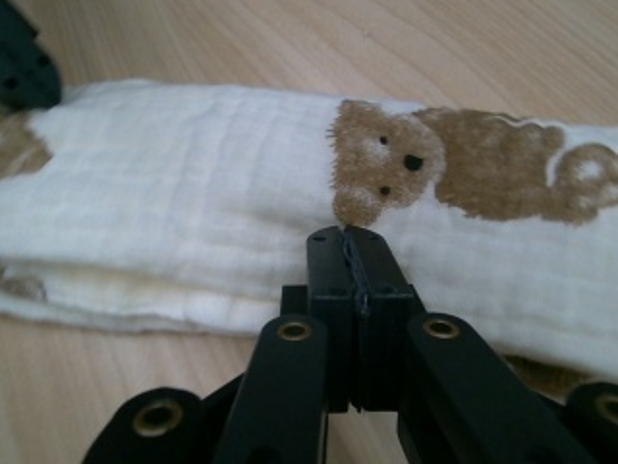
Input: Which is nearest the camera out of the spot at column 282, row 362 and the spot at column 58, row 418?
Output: spot at column 282, row 362
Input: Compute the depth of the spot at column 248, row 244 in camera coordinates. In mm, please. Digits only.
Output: 115
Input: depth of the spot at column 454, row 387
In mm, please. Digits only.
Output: 56
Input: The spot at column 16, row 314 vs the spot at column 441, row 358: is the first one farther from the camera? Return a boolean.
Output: true
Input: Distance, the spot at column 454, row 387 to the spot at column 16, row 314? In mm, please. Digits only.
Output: 118
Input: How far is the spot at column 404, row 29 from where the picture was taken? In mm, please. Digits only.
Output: 159
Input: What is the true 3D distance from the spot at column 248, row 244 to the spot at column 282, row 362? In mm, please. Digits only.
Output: 57
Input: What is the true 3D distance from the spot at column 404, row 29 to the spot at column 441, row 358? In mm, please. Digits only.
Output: 137
